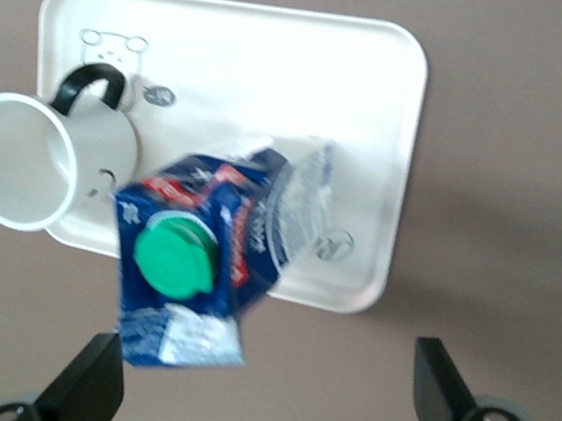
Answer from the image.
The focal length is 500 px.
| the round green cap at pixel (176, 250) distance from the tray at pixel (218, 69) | 22.2 centimeters |
